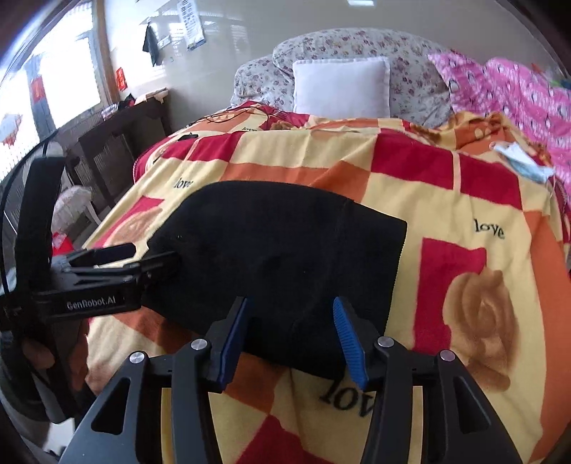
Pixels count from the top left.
Query: what is distance of point <455, 318> to the camera
(in cm) Tell me briefly.
Result: Point <455, 318> lies at roughly 13.5 cm from the camera.
Query: At what distance from the camera does point <256, 198> appear, in cm? Tell me briefly.
Result: Along the camera's viewing axis, point <256, 198> is 18.6 cm out.
Query: Would point <248, 255> be more than 6.6 cm from the camera in this shot?
Result: Yes
Query: depth of point <297, 118>
(in cm) Tell me briefly.
Result: The camera is separated from point <297, 118> by 70.9 cm.
Query: Need depth of point <369, 288> from the camera. (in cm) Tell me briefly.
Result: In this image, the depth of point <369, 288> is roughly 13.6 cm.
Query: Which is more close to camera, point <299, 378> or point <225, 159>? Tell me briefly.
Result: Of point <299, 378> and point <225, 159>, the camera is closer to point <299, 378>.
Query: Judging from the image, how far is point <297, 118> from point <299, 378>, in cm? Tell me briefly.
Result: A string stretched from point <297, 118> to point <299, 378> would measure 80.3 cm.
Query: What is the true 3D distance from point <369, 288> to point <256, 198>, in cm? Tell me briefly.
Result: The 3D distance between point <369, 288> and point <256, 198> comes to 11.8 cm.
